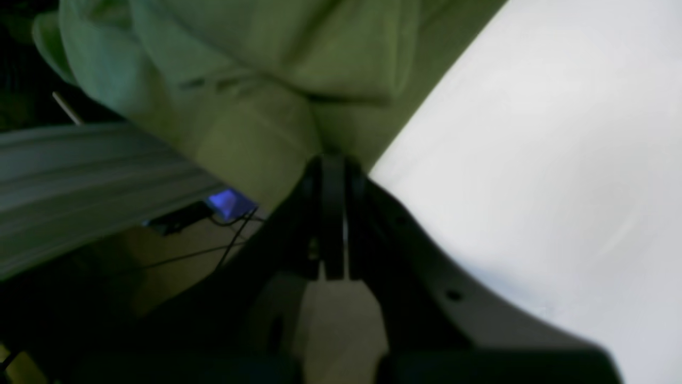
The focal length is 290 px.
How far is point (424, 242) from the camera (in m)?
0.074
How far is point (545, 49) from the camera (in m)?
0.127
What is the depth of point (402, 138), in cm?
15.6
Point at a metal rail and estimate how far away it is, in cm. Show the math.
Pixel: (80, 160)
Opposite edges: (70, 126), (113, 233)
Size in pixels = √((113 - 70)² + (233 - 126)²) = 115 px
Physical size ≈ 7.5 cm
Distance = focal length · physical size / size in pixels = 290 · 7.5 / 115 = 18.9 cm
